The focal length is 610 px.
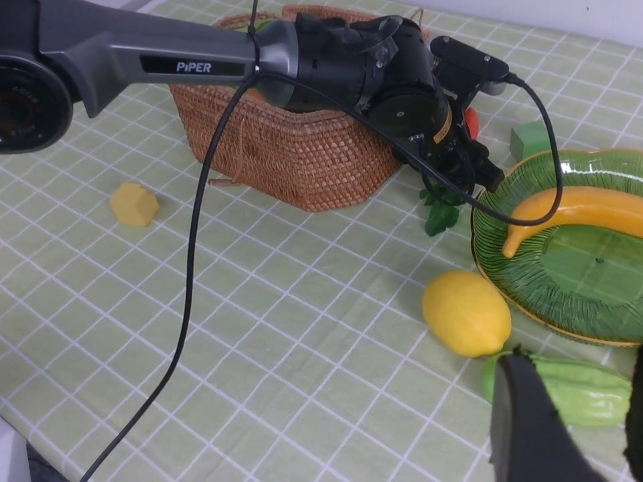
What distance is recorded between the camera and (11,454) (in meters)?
0.556

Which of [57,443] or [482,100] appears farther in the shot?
[482,100]

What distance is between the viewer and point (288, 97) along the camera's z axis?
16.55 inches

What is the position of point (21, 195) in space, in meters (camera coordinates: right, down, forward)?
(-0.382, -0.058, 0.797)

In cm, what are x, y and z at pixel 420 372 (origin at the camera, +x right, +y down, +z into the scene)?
(8.7, 11.6, 53.2)

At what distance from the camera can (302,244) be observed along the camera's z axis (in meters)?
0.661

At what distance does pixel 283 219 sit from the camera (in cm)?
69.3

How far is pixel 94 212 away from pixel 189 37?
1.373ft

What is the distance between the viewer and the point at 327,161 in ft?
2.074

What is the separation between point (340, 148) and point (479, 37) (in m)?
0.398

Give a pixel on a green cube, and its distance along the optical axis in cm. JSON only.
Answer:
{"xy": [528, 138], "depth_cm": 67.2}

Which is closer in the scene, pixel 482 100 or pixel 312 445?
pixel 312 445

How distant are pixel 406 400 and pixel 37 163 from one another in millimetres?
609

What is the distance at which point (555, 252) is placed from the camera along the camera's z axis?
0.598 m

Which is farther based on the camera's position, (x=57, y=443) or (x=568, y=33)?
(x=568, y=33)

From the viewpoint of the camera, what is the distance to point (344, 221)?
26.61 inches

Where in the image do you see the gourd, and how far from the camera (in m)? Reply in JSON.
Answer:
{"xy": [572, 395], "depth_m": 0.462}

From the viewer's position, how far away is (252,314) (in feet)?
1.986

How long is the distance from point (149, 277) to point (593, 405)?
1.482ft
